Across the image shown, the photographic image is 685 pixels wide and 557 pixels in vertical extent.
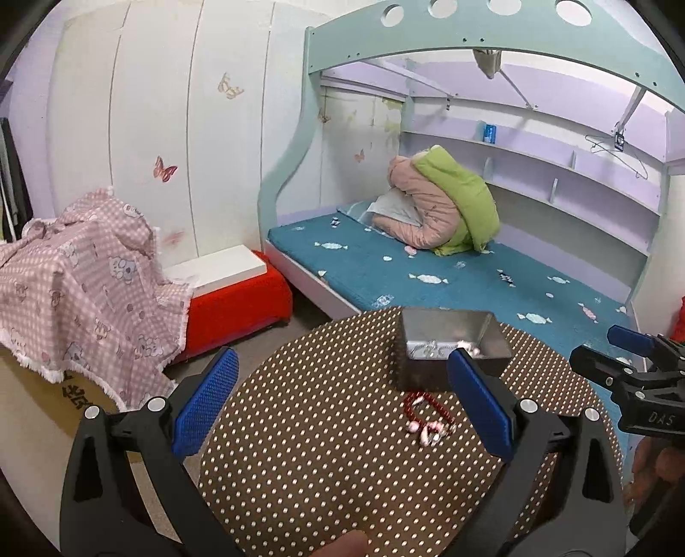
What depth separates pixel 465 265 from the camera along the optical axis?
1.22 metres

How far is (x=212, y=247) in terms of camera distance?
1.29 metres

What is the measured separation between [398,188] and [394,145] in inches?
25.03

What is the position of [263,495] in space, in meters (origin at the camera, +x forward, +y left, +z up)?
(0.179, 0.077, -0.213)

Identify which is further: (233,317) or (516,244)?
(516,244)

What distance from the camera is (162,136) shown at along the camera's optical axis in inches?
34.09

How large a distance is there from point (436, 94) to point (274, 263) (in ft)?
5.31

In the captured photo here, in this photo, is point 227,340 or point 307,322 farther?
point 307,322

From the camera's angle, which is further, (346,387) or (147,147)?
(147,147)

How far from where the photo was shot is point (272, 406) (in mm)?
276

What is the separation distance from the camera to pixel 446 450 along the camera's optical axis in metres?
0.23

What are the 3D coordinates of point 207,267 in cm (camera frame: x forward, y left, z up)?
(116.1, 65.9, 4.0)

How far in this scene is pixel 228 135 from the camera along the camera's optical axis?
1083 millimetres

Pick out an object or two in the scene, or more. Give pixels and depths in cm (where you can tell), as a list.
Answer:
- bracelet [428,413]
- white lid [218,270]: 114.1 cm
- tin [427,372]: 28.0 cm
- pink checked cloth [81,274]

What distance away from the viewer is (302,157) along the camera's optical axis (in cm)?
138.5

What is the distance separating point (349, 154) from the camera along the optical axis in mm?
1598

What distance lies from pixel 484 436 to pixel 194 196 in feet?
4.52

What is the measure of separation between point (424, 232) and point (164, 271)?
4.422 ft
